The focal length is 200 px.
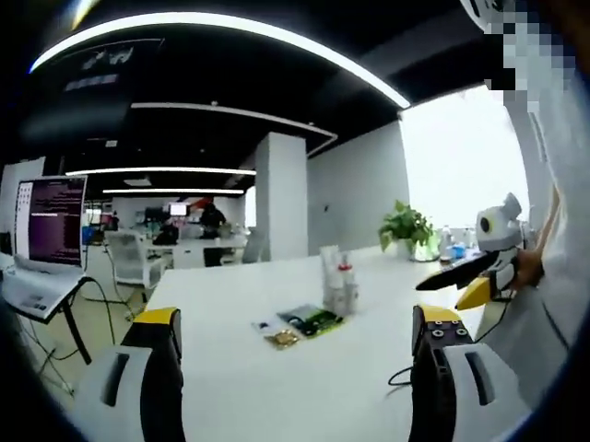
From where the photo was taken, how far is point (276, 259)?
3.009m

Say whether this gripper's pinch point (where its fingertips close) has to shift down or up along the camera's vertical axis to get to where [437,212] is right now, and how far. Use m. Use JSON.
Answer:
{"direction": "up", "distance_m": 0.163}

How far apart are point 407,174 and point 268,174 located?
82.87 inches

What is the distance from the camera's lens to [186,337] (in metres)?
0.322

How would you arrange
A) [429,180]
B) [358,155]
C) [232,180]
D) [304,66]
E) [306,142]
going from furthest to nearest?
1. [232,180]
2. [306,142]
3. [358,155]
4. [429,180]
5. [304,66]

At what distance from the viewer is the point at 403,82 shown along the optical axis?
1.967 meters

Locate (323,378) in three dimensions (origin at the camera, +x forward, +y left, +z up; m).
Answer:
(0.234, -0.039, -0.249)

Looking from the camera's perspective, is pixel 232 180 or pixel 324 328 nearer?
pixel 324 328

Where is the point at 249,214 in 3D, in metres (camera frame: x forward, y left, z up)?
(5.351, 1.373, 0.191)

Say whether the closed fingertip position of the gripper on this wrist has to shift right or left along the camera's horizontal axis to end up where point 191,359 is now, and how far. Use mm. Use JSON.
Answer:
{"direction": "left", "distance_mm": 195}

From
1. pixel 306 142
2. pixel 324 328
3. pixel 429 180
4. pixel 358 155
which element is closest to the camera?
pixel 324 328

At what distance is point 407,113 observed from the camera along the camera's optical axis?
2.305 m

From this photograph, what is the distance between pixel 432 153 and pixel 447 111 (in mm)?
684

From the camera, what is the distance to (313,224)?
419.2cm

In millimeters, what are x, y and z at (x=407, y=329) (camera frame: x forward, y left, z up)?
(341, -247, -245)

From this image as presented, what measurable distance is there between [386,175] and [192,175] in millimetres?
5125

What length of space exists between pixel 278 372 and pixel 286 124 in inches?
142.41

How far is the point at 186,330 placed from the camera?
0.354m

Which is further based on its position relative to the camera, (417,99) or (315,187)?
(315,187)

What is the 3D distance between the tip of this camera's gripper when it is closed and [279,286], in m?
0.647

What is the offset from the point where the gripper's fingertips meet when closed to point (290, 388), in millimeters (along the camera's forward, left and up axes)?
(88, 9, -200)

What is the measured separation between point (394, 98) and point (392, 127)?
2.364ft

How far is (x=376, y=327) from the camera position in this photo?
1.239 ft

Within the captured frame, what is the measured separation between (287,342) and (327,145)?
4.000m

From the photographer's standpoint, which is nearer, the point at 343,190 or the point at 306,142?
the point at 343,190

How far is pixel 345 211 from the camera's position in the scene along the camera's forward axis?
3.450 metres

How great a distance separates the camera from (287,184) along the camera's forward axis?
3.144 meters
